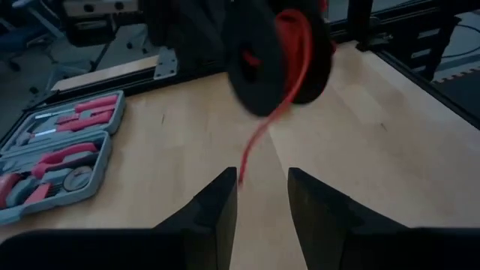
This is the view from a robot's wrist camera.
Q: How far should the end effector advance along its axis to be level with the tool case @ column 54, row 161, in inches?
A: Approx. 9.8 inches.
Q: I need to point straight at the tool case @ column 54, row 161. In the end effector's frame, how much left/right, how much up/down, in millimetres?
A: 309 millimetres to the left and 112 millimetres down.
